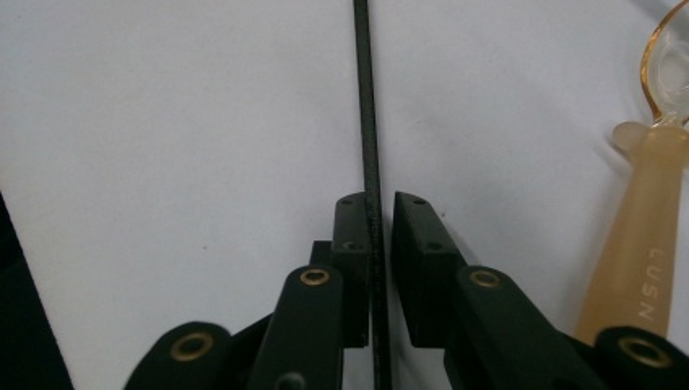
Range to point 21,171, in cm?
12.8 cm
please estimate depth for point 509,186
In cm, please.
11.4 cm
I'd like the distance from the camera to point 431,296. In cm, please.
7.5 cm
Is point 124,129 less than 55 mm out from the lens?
no
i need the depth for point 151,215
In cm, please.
11.9 cm
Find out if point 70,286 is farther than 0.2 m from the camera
no
